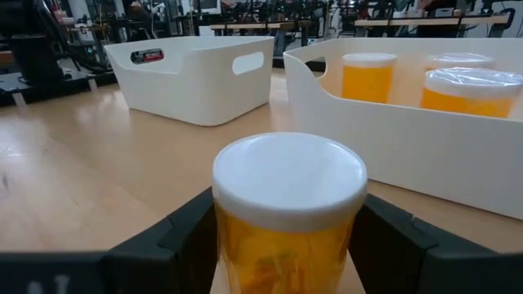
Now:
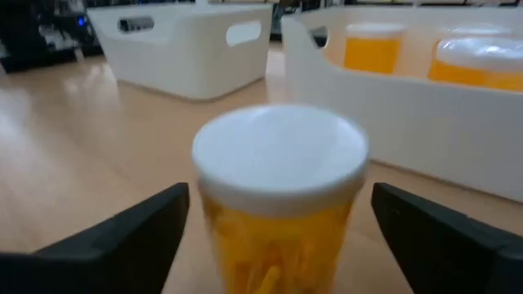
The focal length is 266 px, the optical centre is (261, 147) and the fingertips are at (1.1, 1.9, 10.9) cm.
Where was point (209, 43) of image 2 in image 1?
[216, 74]
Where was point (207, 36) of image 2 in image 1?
[214, 68]
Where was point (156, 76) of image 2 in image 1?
[167, 104]
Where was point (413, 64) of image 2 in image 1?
[406, 90]
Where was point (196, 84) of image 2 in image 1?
[204, 111]
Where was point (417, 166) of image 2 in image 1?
[409, 183]
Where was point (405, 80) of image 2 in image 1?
[396, 107]
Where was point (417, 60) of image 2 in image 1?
[409, 86]
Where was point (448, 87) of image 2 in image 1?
[434, 113]
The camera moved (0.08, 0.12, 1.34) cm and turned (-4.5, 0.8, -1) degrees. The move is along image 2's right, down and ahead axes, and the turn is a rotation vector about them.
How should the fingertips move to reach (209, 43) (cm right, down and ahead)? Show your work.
Match in image 1: (216, 74)
Lens distortion: small
With the camera's turn undone = (216, 74) rotated by (4.5, -0.8, 1) degrees = (212, 50)
Shift in y = 50 - 43 = 7 px, too small to triangulate
Depth by eye ≈ 24.4 cm
Right of the camera = (x - centre x) × depth / focal length = (209 - 261) × 24.4 / 266 = -4.8 cm
Down from the camera = (y - centre y) × depth / focal length = (43 - 147) × 24.4 / 266 = -9.5 cm
Offset = (right, down, depth) - fingertips = (-4.8, -9.5, 24.4) - (1.1, 1.9, 10.9) = (-5.9, -11.4, 13.5) cm
Between the fingers? no
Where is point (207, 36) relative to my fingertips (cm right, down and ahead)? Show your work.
Match in image 1: (214, 68)
Lens distortion: small
With the camera's turn undone = (214, 68) rotated by (4.5, -0.8, 1) degrees = (210, 44)
Shift in y = 44 - 36 = 8 px, too small to triangulate
Depth by eye ≈ 23.9 cm
Right of the camera = (x - centre x) × depth / focal length = (207 - 261) × 23.9 / 266 = -4.9 cm
Down from the camera = (y - centre y) × depth / focal length = (36 - 147) × 23.9 / 266 = -10.0 cm
Offset = (right, down, depth) - fingertips = (-4.9, -10.0, 23.9) - (1.1, 1.9, 10.9) = (-6.0, -11.9, 13.0) cm
Between the fingers? no
